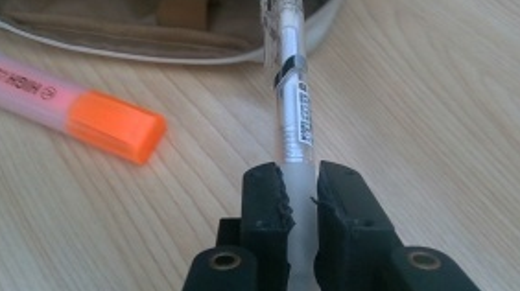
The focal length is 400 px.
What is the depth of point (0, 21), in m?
0.206
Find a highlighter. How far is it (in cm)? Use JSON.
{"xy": [78, 111], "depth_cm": 18.1}
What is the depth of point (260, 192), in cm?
8.6
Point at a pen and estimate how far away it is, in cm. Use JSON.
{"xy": [281, 2], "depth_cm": 13.6}
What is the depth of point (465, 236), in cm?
15.6
